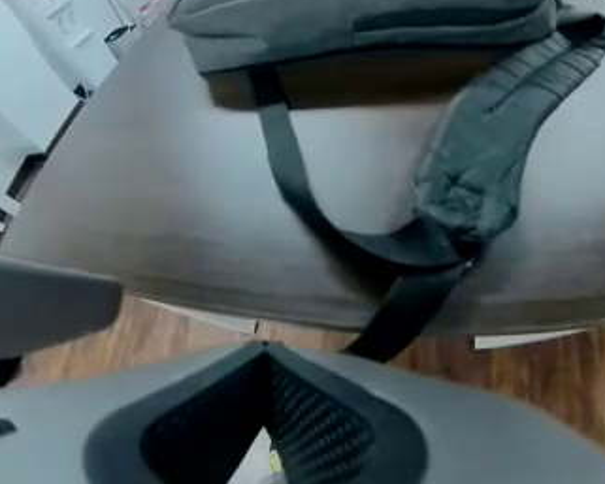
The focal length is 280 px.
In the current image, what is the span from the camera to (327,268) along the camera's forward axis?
0.16 m

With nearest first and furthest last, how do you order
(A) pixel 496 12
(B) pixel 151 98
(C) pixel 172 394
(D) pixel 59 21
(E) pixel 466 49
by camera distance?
1. (C) pixel 172 394
2. (A) pixel 496 12
3. (E) pixel 466 49
4. (B) pixel 151 98
5. (D) pixel 59 21

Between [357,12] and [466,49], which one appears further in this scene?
[466,49]

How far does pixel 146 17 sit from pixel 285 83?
10.354 feet

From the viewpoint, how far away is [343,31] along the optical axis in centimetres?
19.4

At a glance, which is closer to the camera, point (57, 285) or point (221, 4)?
point (57, 285)

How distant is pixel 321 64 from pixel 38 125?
7.135 feet

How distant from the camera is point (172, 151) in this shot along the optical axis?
220mm

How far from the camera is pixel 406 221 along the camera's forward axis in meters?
0.16

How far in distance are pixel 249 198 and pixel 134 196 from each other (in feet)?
0.34

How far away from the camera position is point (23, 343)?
6.9cm

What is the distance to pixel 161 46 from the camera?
0.32m

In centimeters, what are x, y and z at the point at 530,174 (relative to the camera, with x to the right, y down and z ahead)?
(15.1, -3.9, 15.9)

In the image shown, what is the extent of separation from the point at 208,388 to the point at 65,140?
368 millimetres

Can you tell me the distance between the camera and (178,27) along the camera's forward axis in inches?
8.16

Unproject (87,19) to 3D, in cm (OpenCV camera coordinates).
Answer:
(-177.8, -181.6, 150.9)

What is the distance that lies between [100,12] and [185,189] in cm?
295.0

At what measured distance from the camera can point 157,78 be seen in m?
0.28

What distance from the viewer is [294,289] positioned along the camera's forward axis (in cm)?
16.0

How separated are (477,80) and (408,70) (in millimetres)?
59

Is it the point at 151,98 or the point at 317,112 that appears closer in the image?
the point at 317,112

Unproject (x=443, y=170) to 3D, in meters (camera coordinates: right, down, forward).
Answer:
(0.085, -0.040, 0.159)

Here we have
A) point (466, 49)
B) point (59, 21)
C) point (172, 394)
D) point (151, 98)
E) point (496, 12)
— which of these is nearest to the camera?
point (172, 394)
